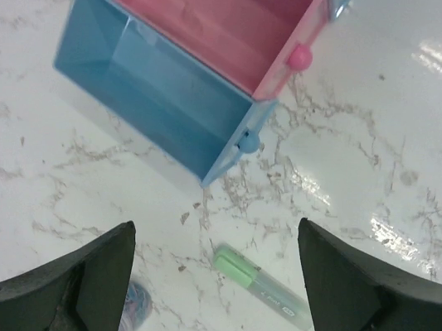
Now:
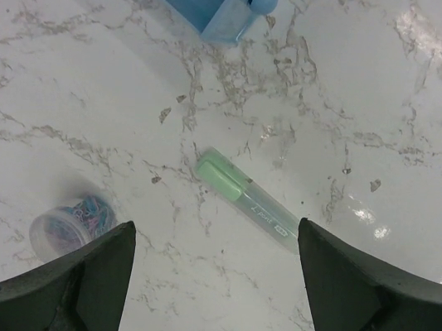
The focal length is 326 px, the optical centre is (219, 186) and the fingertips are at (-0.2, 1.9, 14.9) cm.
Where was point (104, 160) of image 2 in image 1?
[139, 253]
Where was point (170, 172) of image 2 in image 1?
[193, 262]
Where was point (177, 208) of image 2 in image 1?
[200, 291]
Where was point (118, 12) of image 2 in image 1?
[143, 144]
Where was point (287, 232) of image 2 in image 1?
[294, 313]
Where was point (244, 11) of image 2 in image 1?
[236, 150]
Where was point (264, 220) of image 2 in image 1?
[273, 303]
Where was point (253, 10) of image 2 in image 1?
[242, 151]
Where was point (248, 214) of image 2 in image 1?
[259, 297]
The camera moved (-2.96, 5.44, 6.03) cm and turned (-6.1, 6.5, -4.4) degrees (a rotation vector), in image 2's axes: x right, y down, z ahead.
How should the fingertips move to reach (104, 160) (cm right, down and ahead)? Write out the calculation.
Match in image 1: (139, 253)
Lens distortion: small
With the camera's turn undone = (139, 253) rotated by (6.1, -6.5, 4.4) degrees = (96, 211)
Shift in y = 211 - 160 = 51 px
Pixels from centre = 211 - 186 = 25 px
Depth = (focal length * move down - pixels from centre * move ahead) / shift = (326 * 5.44 - 25 * 6.03) / 51 = (1773.44 - 150.75) / 51 = 1622.69 / 51 = 31.8 cm
Right of the camera = (x - centre x) * depth / focal length = (104 - 219) * 31.8 / 326 = -11.2 cm
Down from the camera = (y - centre y) * depth / focal length = (160 - 186) * 31.8 / 326 = -2.5 cm
Offset = (right, down, depth) - fingertips = (-11.2, -2.5, 31.8) - (-0.2, 1.9, 14.9) = (-11.0, -4.4, 16.9) cm
Would closing now pinch that exact spot? no
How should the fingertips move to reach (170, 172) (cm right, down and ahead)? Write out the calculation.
Match in image 1: (193, 262)
Lens distortion: small
With the camera's turn undone = (193, 262) rotated by (6.1, -6.5, 4.4) degrees = (152, 223)
Shift in y = 223 - 172 = 51 px
Pixels from centre = 223 - 186 = 37 px
Depth = (focal length * move down - pixels from centre * move ahead) / shift = (326 * 5.44 - 37 * 6.03) / 51 = (1773.44 - 223.11) / 51 = 1550.33 / 51 = 30.4 cm
Right of the camera = (x - centre x) * depth / focal length = (170 - 219) * 30.4 / 326 = -4.6 cm
Down from the camera = (y - centre y) * depth / focal length = (172 - 186) * 30.4 / 326 = -1.3 cm
Offset = (right, down, depth) - fingertips = (-4.6, -1.3, 30.4) - (-0.2, 1.9, 14.9) = (-4.4, -3.2, 15.5) cm
Would closing now pinch that exact spot? no
